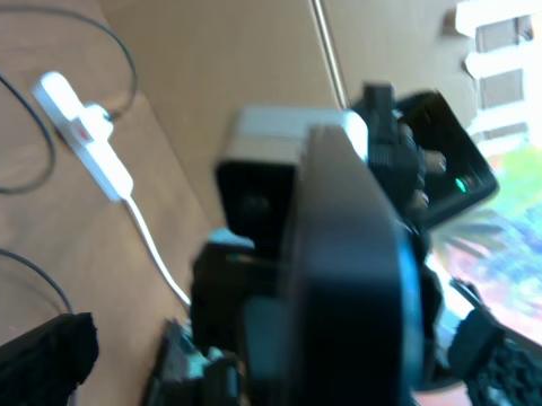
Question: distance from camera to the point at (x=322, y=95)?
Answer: 87.6 cm

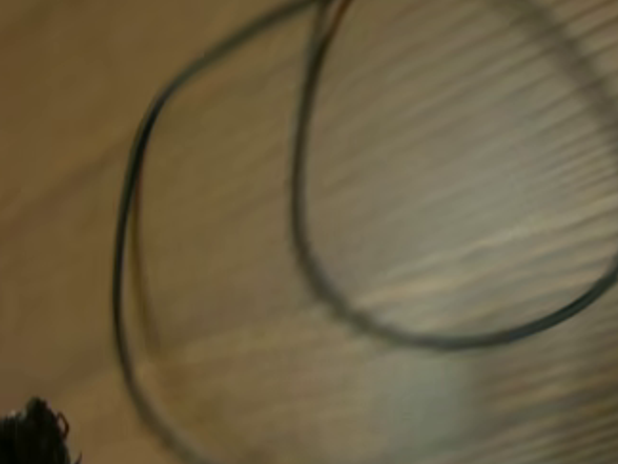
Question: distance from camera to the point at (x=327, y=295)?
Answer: 28.8 cm

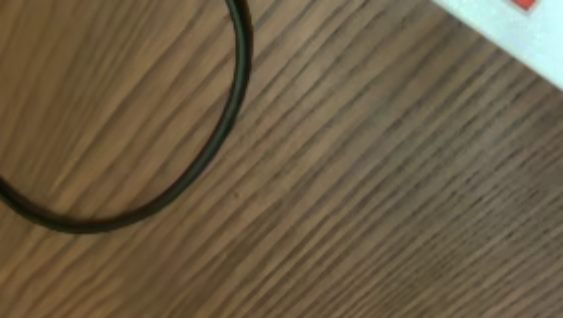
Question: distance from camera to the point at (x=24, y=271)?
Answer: 29.4 cm

